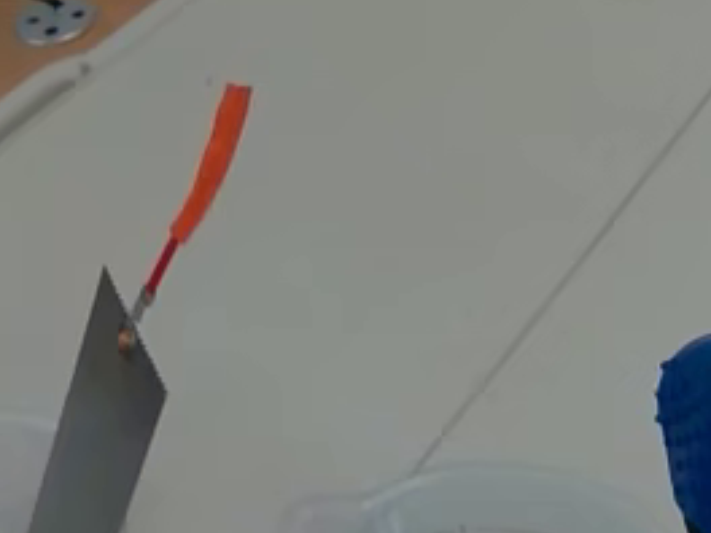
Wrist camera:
Let me check the distance from the spot at (340, 157) to the plate near (65, 515). Roughly is fine. Don't use digits. twenty-five centimetres
What is the distance between the camera and the plate near (65, 515)? Roughly is fine. Don't use digits. twenty-four centimetres
quick q: the spot at (340, 157) under 30 centimetres from the cam? Yes or no? no
For my depth test, please say which of the spot at (133, 523) and the spot at (216, 192) is the farther object. the spot at (216, 192)
